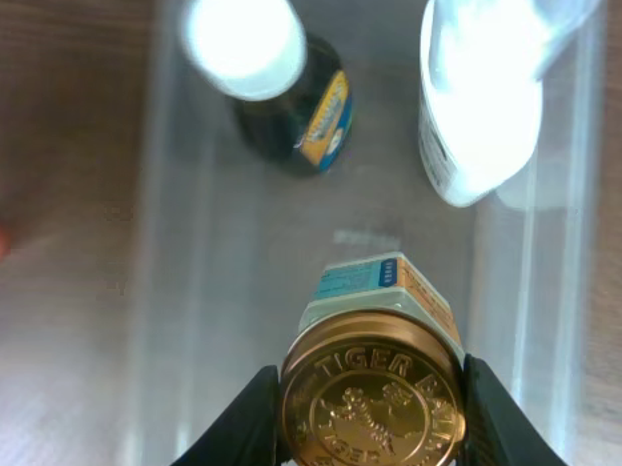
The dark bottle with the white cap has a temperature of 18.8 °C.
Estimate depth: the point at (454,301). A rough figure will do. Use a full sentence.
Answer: From the lens, the point at (454,301) is about 9 inches away.
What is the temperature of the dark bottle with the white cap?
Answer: The dark bottle with the white cap is at 18.8 °C.
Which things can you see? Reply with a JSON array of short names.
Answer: ["jar with a gold lid", "dark bottle with a white cap", "white bottle with a clear top", "clear plastic bin", "brown wooden surface", "black gripper fingers"]
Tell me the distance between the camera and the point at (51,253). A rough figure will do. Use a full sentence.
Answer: The point at (51,253) has a depth from the camera of 10 inches.
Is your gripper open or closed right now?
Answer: It is closed around an object, with a finger on each side of it.
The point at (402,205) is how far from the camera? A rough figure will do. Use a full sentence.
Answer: The camera sees the point at (402,205) at a depth of 9 inches.
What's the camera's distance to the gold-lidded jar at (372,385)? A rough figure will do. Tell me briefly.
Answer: The depth of the gold-lidded jar at (372,385) is 3 inches.
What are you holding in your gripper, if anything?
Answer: I'm holding a small jar by its embossed gold-coloured lid.
